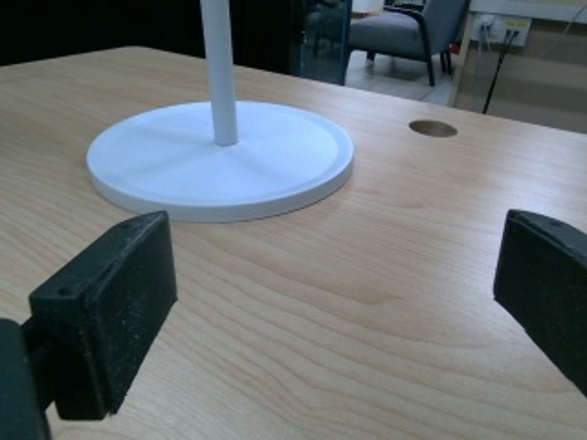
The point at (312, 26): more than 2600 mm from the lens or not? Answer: no
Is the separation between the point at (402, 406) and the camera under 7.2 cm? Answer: no
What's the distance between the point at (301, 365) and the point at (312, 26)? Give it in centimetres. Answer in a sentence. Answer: The direct distance between the point at (301, 365) and the point at (312, 26) works out to 189.2 cm.
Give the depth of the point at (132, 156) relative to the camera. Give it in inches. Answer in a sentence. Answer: The point at (132, 156) sits 12.0 in from the camera.
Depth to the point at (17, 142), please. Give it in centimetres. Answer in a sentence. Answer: From where the picture was taken, the point at (17, 142) is about 34.6 cm away.
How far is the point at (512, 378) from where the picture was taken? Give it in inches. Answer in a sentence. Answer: The distance between the lens and the point at (512, 378) is 6.3 in.
